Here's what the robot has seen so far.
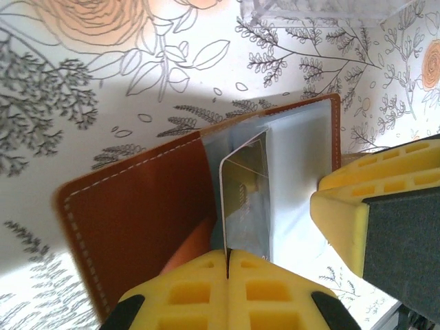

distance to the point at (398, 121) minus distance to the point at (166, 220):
3.8 inches.
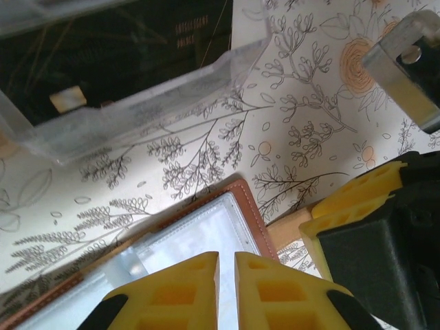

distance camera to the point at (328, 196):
7.0 inches.
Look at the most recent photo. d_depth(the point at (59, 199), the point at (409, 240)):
0.8 inches.
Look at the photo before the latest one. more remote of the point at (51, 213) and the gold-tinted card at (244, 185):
The gold-tinted card at (244, 185).
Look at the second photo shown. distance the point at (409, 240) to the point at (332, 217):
1.5 inches.
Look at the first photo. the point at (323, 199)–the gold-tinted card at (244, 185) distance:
1.5 inches.
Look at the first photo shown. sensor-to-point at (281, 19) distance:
5.0 inches.
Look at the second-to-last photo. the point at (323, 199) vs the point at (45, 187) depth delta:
1.4 inches.
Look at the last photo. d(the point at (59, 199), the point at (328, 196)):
6.2 inches.
